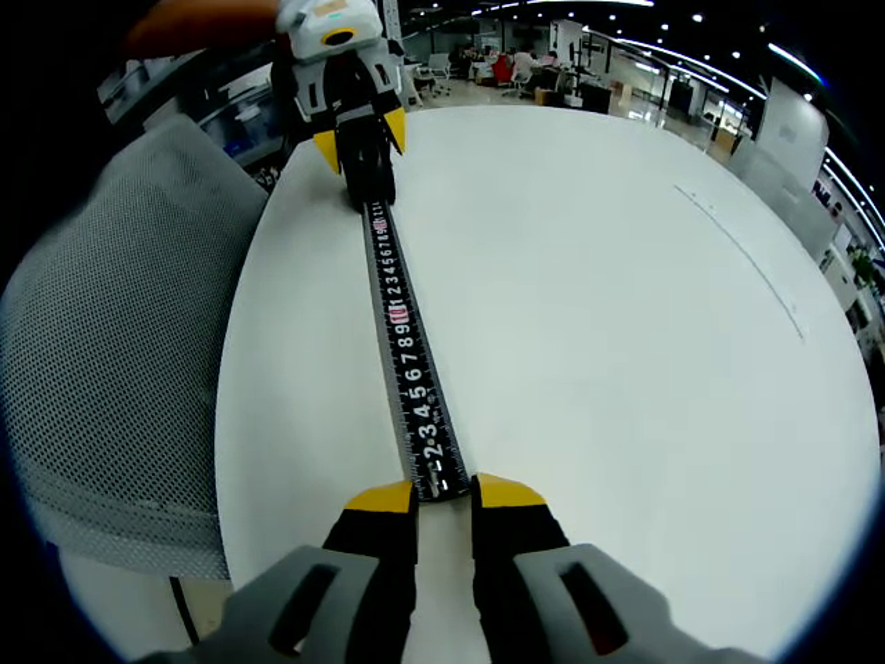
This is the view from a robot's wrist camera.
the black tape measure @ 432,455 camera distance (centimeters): 12
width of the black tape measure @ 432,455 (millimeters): 26
